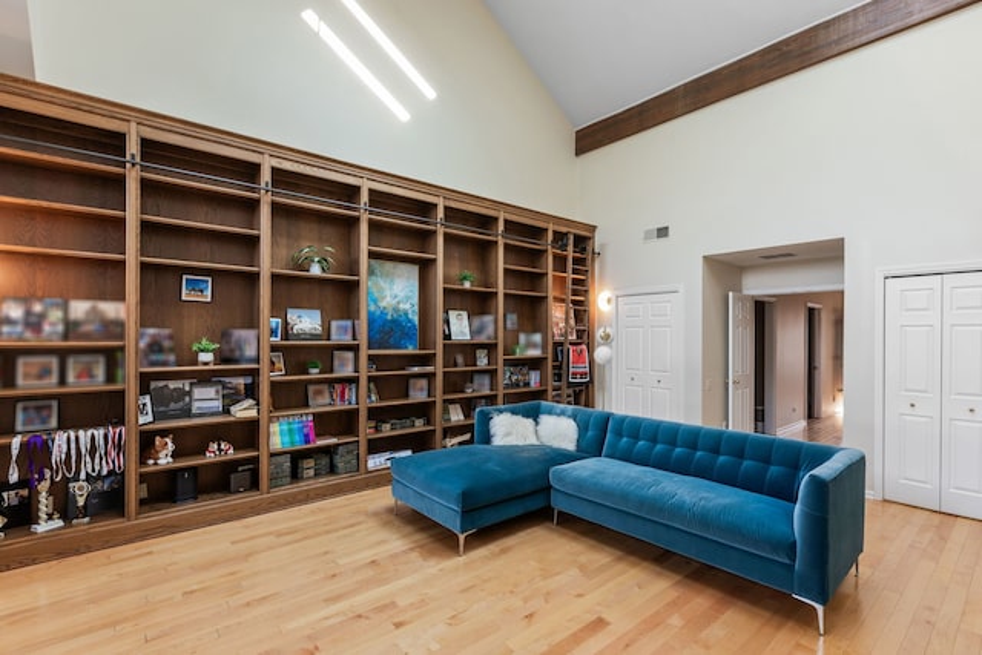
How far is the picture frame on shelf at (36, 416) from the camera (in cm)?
310.2
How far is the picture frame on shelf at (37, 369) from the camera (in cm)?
306.6
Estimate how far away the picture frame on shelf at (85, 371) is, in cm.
321.7
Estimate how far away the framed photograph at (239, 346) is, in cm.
382.4
